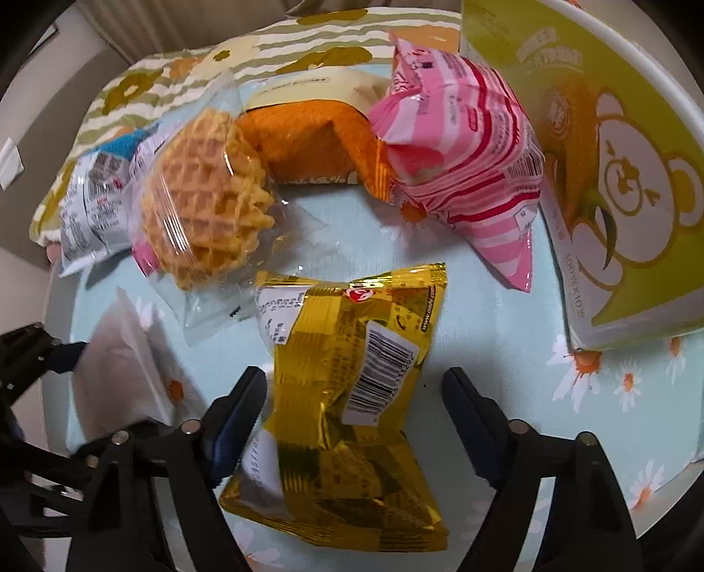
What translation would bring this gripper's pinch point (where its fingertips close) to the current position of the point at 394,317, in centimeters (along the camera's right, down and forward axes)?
(1.4, -3.1, -3.2)

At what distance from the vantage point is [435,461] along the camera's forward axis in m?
0.110

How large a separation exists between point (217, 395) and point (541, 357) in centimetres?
17.7

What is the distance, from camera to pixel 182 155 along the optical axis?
0.101 meters

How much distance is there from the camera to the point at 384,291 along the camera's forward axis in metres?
0.100

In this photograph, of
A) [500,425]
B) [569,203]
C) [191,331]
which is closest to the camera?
[500,425]

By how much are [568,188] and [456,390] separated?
0.113 metres

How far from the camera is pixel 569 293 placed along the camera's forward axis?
0.109 m

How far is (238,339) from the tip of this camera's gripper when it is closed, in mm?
65

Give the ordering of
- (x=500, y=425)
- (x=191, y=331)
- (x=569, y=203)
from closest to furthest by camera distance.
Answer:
(x=500, y=425)
(x=569, y=203)
(x=191, y=331)

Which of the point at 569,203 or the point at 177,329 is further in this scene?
the point at 177,329

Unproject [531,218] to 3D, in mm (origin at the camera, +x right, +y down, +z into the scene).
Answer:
(84, -40, 103)

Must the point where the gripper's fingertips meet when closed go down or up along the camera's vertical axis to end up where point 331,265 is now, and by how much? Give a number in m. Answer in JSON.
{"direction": "up", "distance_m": 0.056}

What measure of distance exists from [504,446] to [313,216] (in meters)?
0.144

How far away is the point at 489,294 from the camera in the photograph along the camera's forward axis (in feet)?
0.420

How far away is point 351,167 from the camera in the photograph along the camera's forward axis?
0.420 feet

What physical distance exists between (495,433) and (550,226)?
0.122 metres

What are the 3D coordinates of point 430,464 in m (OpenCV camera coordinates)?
(0.037, 0.078, 0.110)

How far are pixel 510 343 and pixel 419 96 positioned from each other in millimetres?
120

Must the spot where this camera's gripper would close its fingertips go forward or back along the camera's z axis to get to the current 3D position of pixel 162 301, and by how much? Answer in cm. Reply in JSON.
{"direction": "forward", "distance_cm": 2.0}

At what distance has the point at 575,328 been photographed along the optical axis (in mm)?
105

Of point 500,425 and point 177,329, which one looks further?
point 177,329

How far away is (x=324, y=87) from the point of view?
0.106 metres

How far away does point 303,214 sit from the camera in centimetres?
15.1

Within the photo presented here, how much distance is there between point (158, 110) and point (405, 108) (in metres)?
1.013

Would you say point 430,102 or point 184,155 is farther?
point 184,155

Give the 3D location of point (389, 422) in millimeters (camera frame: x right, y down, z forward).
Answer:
(14, 47, 99)
